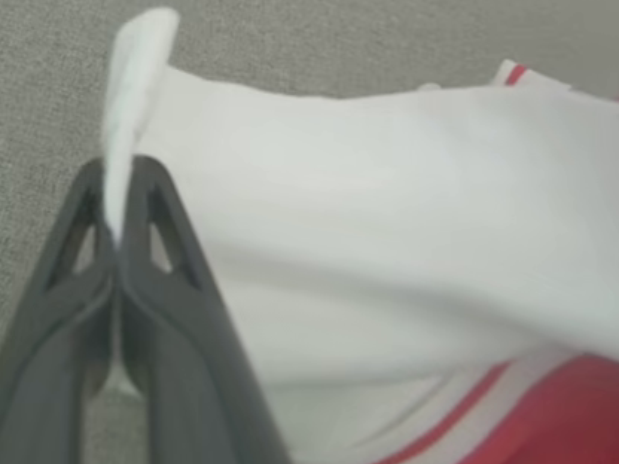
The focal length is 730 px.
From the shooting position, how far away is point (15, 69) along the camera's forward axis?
20.2 centimetres

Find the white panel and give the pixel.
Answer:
(493, 219)

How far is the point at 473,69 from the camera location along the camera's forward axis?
0.297 meters

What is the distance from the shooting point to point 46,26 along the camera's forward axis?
21.7 cm

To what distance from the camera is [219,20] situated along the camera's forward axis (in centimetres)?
25.3

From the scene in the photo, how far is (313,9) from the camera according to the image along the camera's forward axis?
11.06 inches

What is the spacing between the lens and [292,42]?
262 mm

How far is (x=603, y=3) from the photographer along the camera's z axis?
40.4 cm
